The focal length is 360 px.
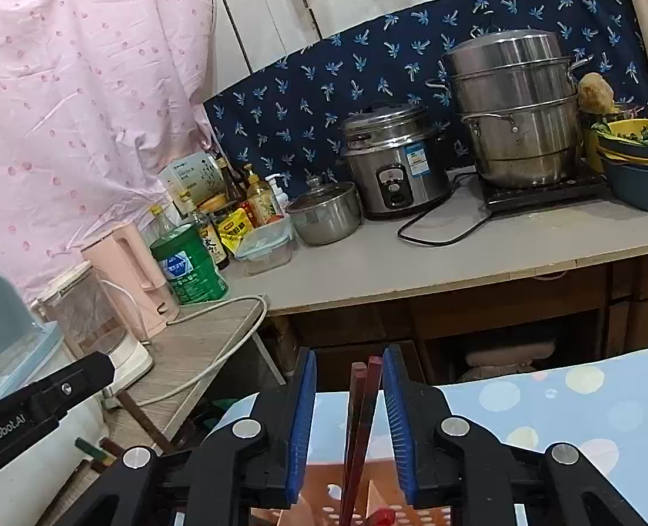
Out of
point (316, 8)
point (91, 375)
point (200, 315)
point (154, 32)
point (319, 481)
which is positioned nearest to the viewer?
point (91, 375)

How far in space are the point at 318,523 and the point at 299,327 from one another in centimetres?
62.6

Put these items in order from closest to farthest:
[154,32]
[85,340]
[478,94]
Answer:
[85,340], [478,94], [154,32]

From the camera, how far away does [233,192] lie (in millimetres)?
1127

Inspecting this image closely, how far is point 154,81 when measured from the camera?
0.94 metres

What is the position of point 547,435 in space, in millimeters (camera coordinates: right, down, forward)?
(225, 176, 289)

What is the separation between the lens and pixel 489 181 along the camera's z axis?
737 millimetres

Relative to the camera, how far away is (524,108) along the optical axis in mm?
570

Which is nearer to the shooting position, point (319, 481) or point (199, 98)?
point (319, 481)

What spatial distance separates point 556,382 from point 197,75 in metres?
1.31

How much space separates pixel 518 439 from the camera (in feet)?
0.99

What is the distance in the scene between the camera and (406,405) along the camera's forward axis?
8.3 centimetres

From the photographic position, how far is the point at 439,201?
87.0 centimetres

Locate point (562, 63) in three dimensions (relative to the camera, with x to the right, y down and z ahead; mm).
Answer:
(462, -402, 525)

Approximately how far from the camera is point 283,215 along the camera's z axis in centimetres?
113.2

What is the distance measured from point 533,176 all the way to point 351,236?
456 mm

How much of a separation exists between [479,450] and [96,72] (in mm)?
1174

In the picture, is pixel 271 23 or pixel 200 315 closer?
pixel 200 315

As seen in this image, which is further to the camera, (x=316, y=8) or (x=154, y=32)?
(x=316, y=8)

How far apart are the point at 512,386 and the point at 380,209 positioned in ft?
1.94

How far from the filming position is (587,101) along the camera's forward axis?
61.9 cm

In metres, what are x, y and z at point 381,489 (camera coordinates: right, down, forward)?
(0.037, 0.156, 0.214)

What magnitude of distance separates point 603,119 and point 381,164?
1.843 feet
